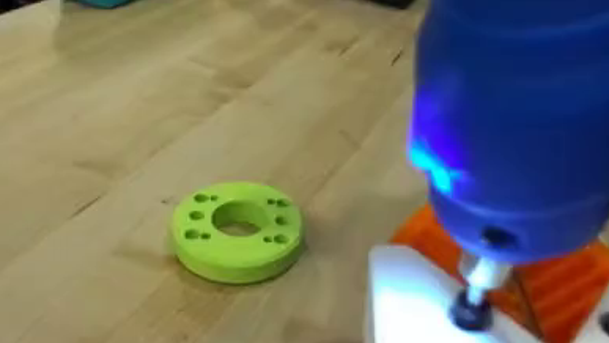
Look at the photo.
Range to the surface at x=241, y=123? About 20.8in
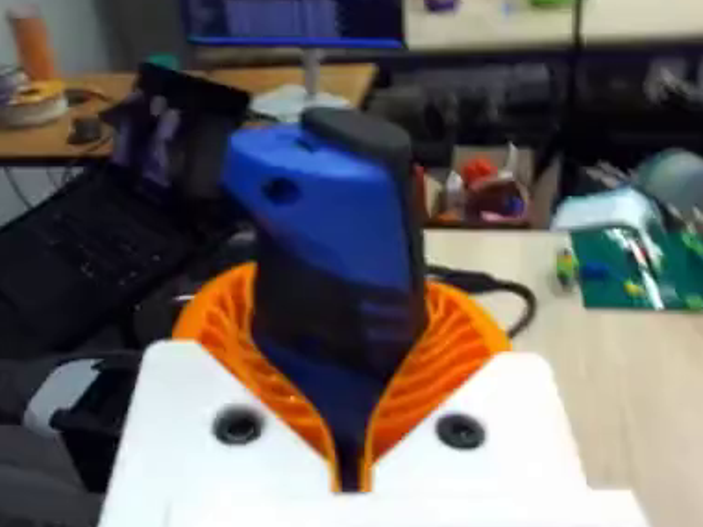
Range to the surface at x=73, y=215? About 42.1in
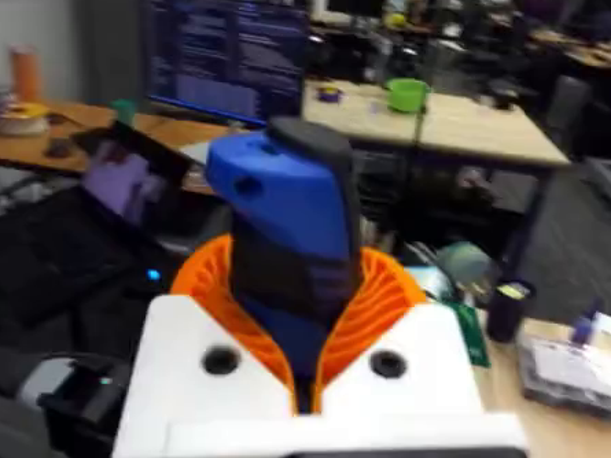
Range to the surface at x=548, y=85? About 203.2in
